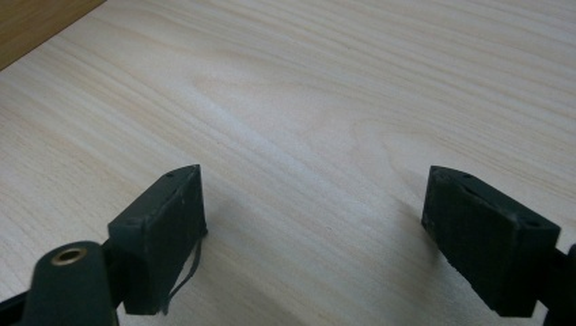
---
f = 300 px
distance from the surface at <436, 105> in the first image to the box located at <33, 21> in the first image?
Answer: Roughly 7.7 inches.
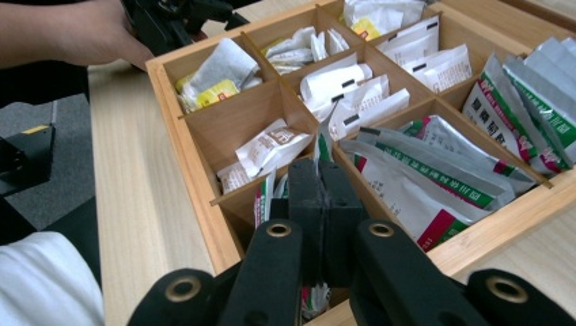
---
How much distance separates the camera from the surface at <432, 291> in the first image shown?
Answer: Roughly 3.7 inches from the viewpoint.
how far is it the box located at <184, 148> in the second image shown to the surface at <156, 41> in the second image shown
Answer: roughly 6.0 inches
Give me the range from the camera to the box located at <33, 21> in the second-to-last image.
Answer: 5.6 inches, roughly.
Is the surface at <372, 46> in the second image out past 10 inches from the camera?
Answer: nope
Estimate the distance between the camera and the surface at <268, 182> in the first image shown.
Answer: I'd estimate 4.4 inches.
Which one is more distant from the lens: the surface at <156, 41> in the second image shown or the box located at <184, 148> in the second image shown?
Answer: My answer is the surface at <156, 41> in the second image shown.
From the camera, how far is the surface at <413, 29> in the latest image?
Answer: About 8.6 inches from the camera.
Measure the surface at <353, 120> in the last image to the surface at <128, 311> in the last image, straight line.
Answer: It comes to 7.4 inches.
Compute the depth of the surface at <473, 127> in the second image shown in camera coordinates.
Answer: Depth: 6.2 inches.
